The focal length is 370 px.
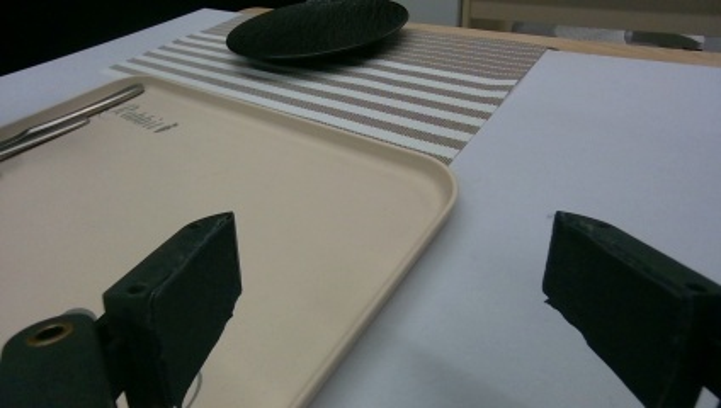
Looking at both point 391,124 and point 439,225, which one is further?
point 391,124

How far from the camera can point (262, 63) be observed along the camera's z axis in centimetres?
40.6

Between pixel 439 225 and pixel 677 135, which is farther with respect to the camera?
pixel 677 135

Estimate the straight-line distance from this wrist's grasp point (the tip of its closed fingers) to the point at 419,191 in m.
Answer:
0.109

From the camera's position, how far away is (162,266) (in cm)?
6.8

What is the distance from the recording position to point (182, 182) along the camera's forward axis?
249mm

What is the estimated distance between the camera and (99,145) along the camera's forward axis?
0.303m

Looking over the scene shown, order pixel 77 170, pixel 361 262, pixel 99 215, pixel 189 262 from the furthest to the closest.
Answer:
pixel 77 170, pixel 99 215, pixel 361 262, pixel 189 262

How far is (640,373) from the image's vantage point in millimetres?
72

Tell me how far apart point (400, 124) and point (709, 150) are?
191 mm

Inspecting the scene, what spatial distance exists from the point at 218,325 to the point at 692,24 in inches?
59.16

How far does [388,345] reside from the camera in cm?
15.1

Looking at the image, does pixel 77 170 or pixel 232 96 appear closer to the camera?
pixel 77 170

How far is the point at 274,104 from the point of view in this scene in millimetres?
326

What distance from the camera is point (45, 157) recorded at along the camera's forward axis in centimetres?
29.6

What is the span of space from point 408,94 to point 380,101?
0.026 m

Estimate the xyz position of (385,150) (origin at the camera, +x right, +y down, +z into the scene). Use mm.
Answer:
(16, -34, 239)

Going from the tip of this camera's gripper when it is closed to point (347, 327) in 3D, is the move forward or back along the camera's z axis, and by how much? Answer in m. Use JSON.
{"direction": "forward", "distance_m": 0.046}

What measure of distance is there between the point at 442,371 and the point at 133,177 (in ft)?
0.793

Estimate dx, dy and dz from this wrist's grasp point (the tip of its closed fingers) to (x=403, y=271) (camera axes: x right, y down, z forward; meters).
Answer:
(0.011, 0.024, 0.054)

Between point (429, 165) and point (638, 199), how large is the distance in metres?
0.113

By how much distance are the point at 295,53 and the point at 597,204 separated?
0.322 meters

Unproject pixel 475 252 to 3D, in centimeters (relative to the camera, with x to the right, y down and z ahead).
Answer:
(5.7, 2.4, 18.3)

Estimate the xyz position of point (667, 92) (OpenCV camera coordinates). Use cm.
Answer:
(23.1, -8.3, 27.5)

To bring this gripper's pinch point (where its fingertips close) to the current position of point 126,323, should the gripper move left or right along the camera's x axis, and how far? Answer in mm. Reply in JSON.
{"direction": "left", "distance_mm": 47}

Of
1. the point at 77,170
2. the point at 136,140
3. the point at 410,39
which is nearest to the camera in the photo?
the point at 77,170

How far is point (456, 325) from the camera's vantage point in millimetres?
155
